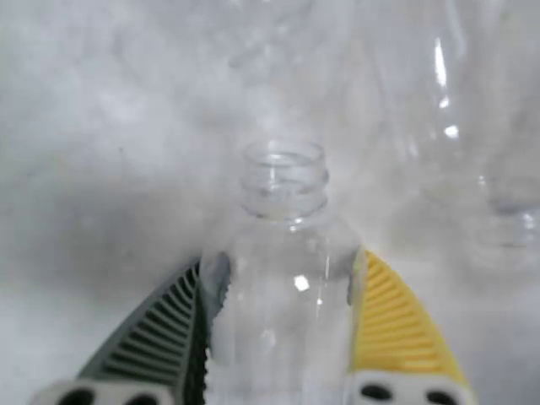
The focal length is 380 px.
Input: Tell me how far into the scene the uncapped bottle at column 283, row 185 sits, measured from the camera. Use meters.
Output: 0.135 meters
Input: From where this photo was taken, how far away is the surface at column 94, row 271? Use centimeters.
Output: 13.2 centimeters
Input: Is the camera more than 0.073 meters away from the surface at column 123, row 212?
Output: Yes
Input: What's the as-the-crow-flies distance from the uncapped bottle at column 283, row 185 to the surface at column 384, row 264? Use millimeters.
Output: 45 millimeters
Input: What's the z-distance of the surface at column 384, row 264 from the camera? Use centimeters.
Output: 13.5 centimeters
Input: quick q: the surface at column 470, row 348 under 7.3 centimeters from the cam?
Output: No
